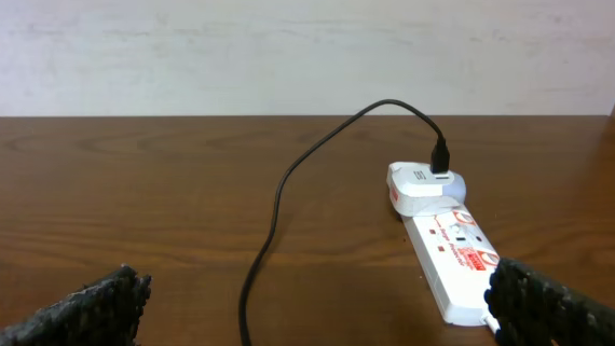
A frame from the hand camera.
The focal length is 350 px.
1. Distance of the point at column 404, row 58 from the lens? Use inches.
22.6
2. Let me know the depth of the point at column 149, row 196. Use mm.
411
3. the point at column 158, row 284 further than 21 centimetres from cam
yep
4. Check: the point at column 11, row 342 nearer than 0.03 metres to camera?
nope
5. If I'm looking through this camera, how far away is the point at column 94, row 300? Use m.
0.077
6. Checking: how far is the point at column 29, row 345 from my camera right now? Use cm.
6.1
